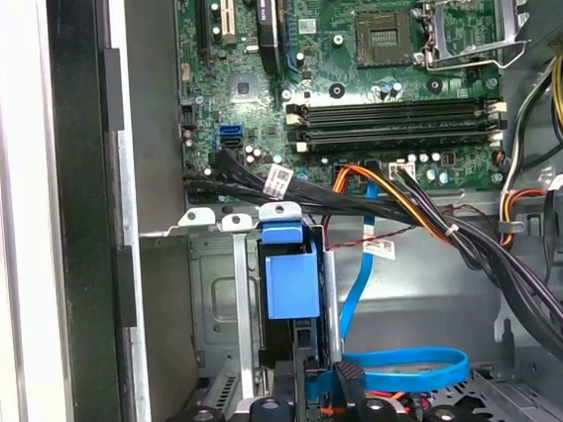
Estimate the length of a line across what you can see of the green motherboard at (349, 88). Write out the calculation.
Physical span ≈ 24.4 cm
Edges: (181, 88), (499, 88)
Span in the image = 499 - 181 = 318 px
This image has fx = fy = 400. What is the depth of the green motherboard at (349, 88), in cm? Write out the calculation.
Depth = focal length × physical span / span in the image = 400 × 24.4 / 318 = 30.7 cm
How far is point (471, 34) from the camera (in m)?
0.298
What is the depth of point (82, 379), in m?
0.147
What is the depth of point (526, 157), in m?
0.307
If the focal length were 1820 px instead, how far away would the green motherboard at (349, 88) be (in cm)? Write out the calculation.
Depth = focal length × physical span / span in the image = 1820 × 24.4 / 318 = 139.6 cm
